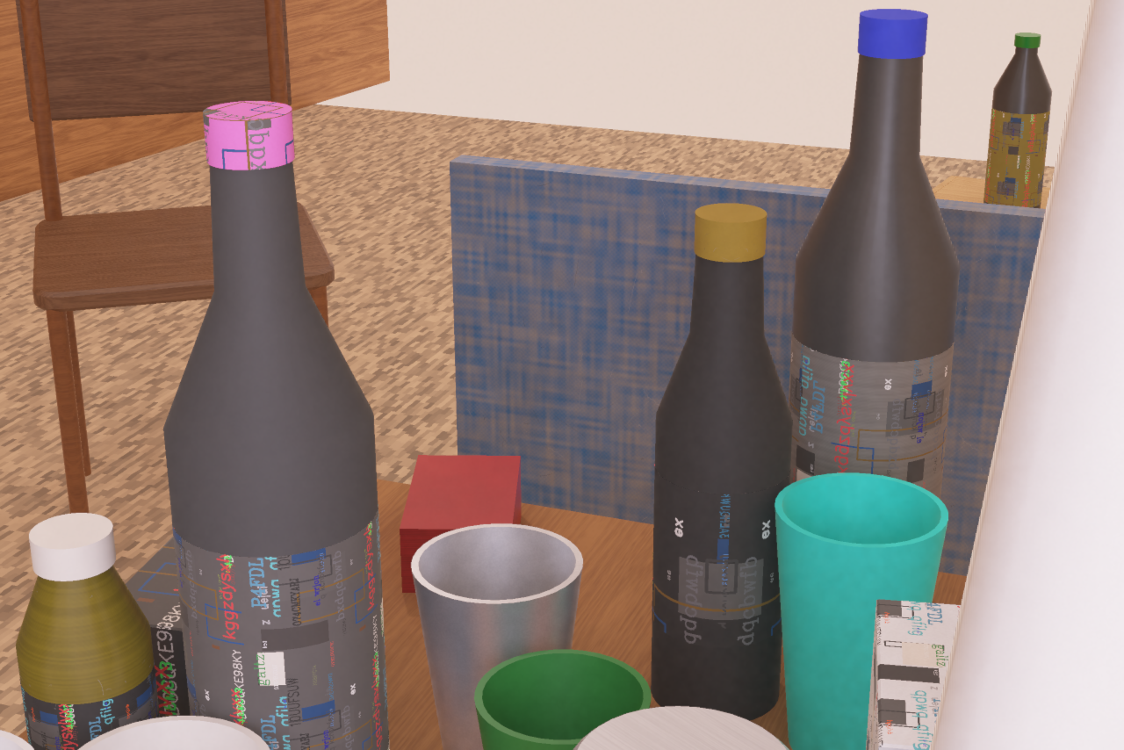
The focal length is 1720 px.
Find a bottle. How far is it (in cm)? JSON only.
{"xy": [721, 485], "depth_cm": 73.2}
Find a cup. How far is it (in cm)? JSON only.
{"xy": [846, 591], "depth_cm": 69.9}
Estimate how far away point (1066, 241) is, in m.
0.337
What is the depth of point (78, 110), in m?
2.773
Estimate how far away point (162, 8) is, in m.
2.752
